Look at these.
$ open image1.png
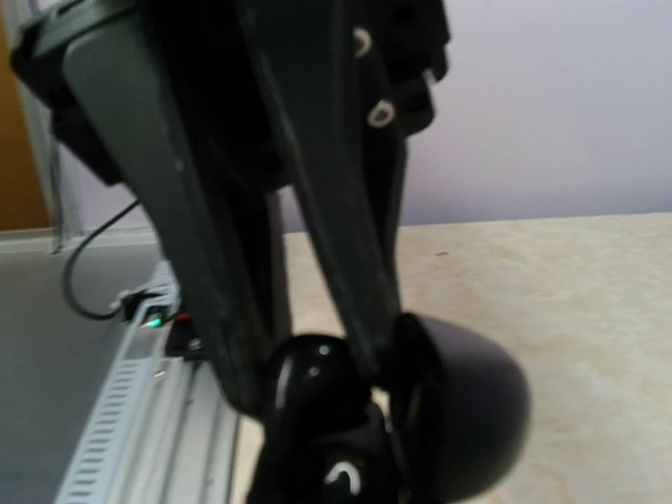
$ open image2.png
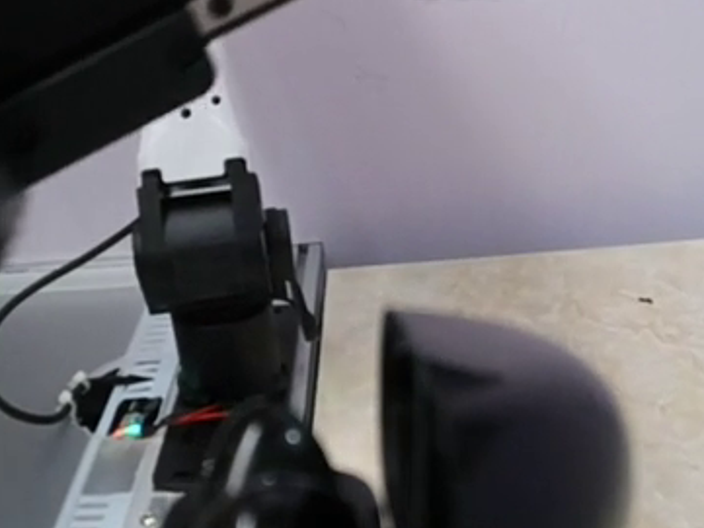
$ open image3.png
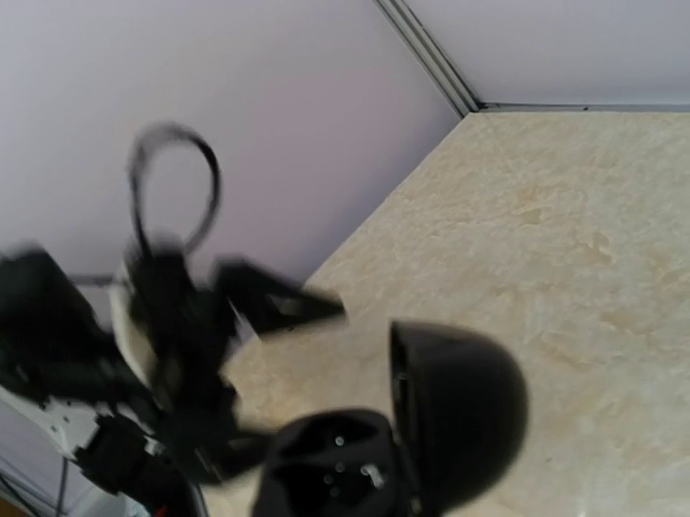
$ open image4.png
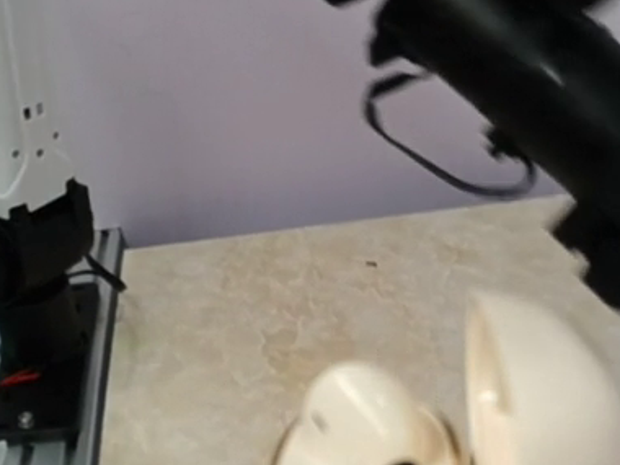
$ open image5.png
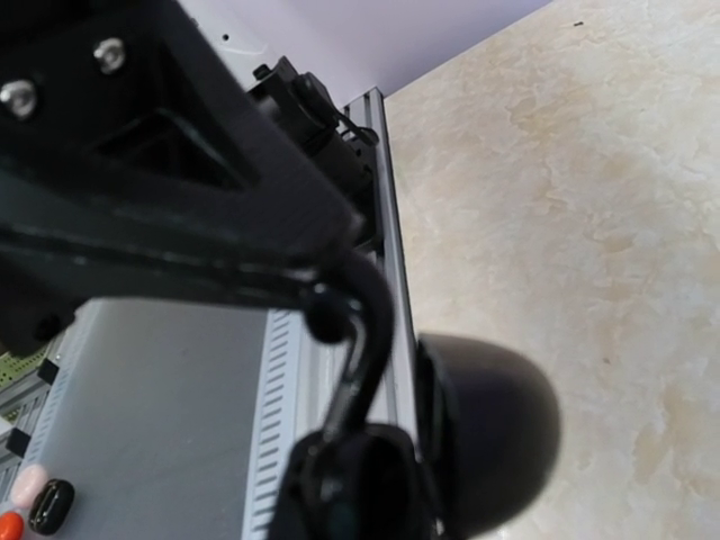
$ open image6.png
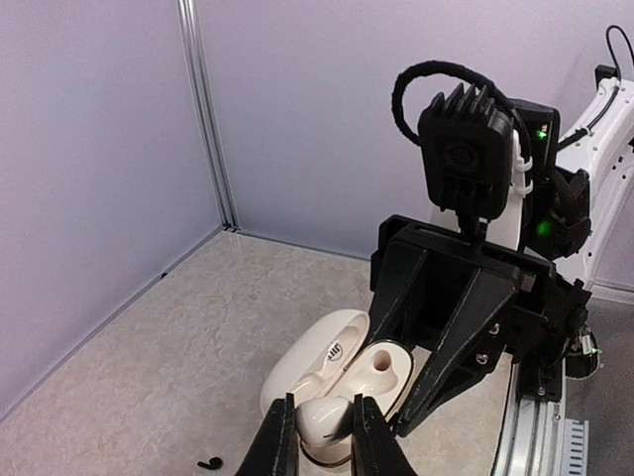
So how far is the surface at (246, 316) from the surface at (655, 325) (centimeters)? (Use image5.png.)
34.5
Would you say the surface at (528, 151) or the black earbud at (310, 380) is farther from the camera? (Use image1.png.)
surface at (528, 151)
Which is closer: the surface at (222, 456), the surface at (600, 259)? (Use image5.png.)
surface at (600, 259)
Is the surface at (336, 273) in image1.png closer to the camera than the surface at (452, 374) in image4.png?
yes
